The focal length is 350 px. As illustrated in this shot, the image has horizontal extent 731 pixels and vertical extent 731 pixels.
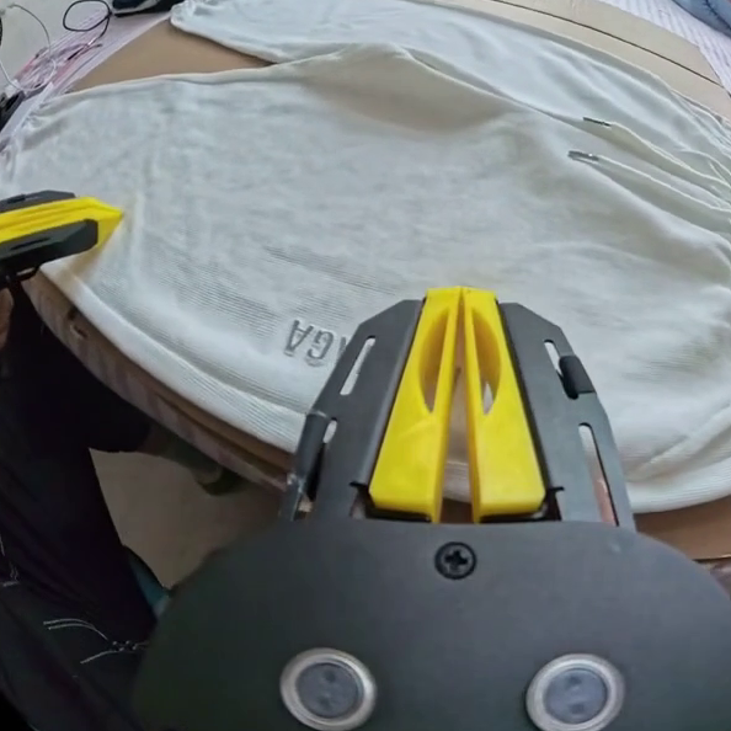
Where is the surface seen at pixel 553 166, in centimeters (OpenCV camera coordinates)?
(23.0, -24.6, 34.2)

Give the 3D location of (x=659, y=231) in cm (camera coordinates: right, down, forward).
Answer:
(34.8, -14.9, 29.3)

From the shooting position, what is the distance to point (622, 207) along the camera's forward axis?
30.9 centimetres

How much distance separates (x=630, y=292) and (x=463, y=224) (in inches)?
8.13

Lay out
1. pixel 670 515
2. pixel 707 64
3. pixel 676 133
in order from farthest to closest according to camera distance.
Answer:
pixel 707 64, pixel 676 133, pixel 670 515

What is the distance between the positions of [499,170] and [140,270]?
481 mm

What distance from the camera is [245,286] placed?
371 millimetres

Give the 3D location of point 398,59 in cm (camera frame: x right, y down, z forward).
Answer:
(2.3, -43.9, 37.9)

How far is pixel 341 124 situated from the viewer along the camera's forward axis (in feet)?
1.35

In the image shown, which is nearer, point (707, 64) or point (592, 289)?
point (592, 289)

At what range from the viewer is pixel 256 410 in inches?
12.64

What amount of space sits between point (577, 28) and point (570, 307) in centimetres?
95.8

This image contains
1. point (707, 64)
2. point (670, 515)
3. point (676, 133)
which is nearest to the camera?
point (670, 515)

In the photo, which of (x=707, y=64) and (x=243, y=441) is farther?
(x=707, y=64)

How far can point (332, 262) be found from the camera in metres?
0.36

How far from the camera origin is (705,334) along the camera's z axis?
0.26 metres

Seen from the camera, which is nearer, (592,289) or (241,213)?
(592,289)

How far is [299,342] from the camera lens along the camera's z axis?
0.34m

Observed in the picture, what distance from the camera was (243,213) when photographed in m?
0.40

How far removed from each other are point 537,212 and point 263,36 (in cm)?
73.7

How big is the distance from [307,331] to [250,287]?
8.8 cm

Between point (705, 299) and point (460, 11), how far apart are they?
0.91m

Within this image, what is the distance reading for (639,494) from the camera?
0.24 metres
